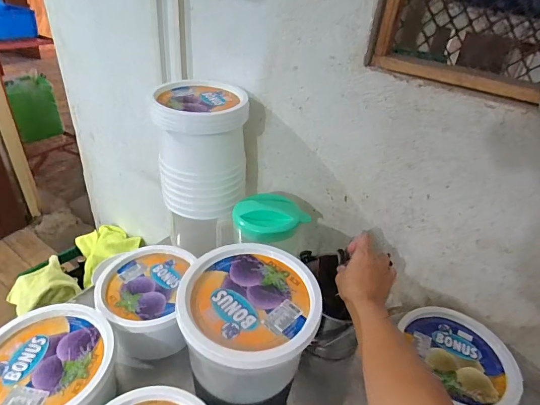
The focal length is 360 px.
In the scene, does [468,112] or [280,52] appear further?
[280,52]

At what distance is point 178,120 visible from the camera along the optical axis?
623 millimetres

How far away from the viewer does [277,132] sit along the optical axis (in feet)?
2.333

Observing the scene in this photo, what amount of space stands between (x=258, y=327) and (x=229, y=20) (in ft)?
1.766

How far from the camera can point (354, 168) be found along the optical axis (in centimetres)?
63.9

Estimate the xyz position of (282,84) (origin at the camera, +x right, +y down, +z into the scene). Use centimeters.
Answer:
(2.2, -21.2, 65.2)

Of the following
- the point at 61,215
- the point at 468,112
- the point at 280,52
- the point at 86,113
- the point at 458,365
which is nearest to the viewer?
the point at 468,112

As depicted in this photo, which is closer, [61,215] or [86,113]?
[86,113]

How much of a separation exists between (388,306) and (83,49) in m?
1.009

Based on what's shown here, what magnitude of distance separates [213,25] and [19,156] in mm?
1925

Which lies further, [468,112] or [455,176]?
[455,176]

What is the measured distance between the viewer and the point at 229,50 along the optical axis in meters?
0.689

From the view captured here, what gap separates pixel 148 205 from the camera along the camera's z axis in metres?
1.207

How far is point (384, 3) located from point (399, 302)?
548 mm

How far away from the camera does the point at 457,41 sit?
1.722 ft

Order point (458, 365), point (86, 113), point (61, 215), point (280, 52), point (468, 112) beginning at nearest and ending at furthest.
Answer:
1. point (468, 112)
2. point (458, 365)
3. point (280, 52)
4. point (86, 113)
5. point (61, 215)

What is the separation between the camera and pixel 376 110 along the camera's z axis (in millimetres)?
564

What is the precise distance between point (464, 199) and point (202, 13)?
0.572 meters

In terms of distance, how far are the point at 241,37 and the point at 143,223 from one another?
2.722 feet

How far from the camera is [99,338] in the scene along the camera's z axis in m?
0.520

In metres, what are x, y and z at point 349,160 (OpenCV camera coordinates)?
(0.141, -0.074, 0.638)

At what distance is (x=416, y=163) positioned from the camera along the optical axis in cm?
56.6

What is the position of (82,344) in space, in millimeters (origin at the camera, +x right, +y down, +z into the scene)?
(-264, 200, 509)
